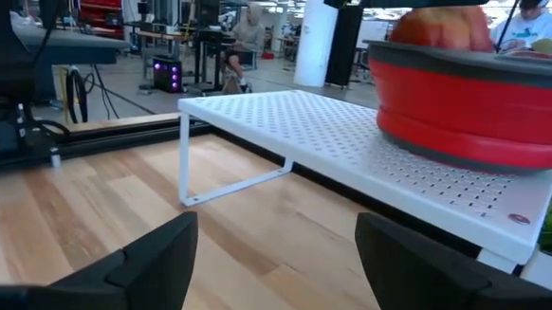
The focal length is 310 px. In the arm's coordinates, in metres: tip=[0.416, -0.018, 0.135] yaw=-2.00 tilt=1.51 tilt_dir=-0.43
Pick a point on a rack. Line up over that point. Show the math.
Rack: at (343, 133)
Going straight down, the gripper lands: below the image
Error right in the image ≈ 0.078 m
Error up in the image ≈ 0.187 m
Image right, in the arm's axes = (cos(yaw), sin(yaw)) = (cos(-2.00), sin(-2.00)) = (-0.416, -0.909)
Image up, in the arm's axes = (-sin(yaw), cos(yaw)) = (0.909, -0.416)
Move = error right × image right + error up × image up = 0.078 × (-0.416, -0.909) + 0.187 × (0.909, -0.416) = (0.138, -0.149) m
Goal = tip + move = (0.416, -0.018) + (0.138, -0.149) = (0.554, -0.167) m
Length of the move = √(0.138² + (-0.149)²) = 0.203 m
Already lined up (within 0.02 m)? 0.203 ≥ 0.02, so no
